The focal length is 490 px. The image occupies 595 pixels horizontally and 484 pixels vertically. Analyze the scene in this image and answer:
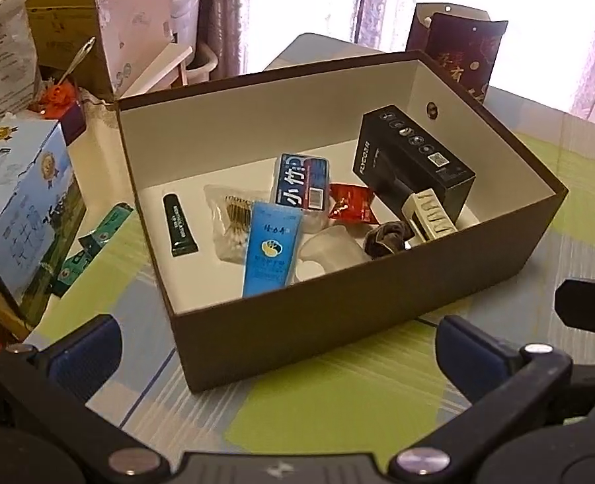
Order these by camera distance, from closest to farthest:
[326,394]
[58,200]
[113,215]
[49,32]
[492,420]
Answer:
[492,420] → [326,394] → [58,200] → [113,215] → [49,32]

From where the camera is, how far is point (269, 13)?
161.9 centimetres

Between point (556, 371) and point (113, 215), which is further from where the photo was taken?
point (113, 215)

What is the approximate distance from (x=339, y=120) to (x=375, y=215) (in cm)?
12.5

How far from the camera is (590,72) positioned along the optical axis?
131.7 centimetres

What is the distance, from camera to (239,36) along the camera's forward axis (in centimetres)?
166.7

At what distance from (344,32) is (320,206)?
1.285 meters

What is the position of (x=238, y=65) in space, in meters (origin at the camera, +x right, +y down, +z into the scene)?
(-0.217, -0.655, 1.748)

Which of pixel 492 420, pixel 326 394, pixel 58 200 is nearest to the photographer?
pixel 492 420

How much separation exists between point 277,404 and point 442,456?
32.7cm

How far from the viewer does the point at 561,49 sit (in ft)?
4.306

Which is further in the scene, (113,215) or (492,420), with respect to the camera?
(113,215)

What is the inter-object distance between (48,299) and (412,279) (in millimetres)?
613

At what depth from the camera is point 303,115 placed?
0.526 metres

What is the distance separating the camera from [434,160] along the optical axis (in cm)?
45.6

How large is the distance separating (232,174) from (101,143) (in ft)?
1.957

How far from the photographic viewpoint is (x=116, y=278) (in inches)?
17.35

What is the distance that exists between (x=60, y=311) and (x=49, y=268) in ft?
1.211

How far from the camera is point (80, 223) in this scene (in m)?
0.830

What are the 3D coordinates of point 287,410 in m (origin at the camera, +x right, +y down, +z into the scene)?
(-0.007, 0.133, 0.372)

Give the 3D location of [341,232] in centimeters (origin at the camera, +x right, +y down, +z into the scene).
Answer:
(4.1, -0.9, 46.0)

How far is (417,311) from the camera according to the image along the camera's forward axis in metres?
0.423

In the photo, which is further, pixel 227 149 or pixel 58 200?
pixel 58 200
